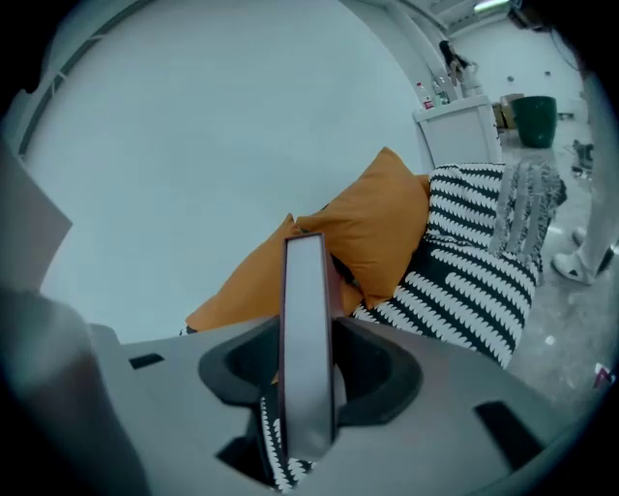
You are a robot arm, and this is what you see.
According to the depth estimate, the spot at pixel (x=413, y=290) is 34.2 centimetres from the camera.
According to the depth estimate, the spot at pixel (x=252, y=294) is 37.0 centimetres from the camera.
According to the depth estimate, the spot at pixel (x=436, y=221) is 38.6 centimetres from the camera.
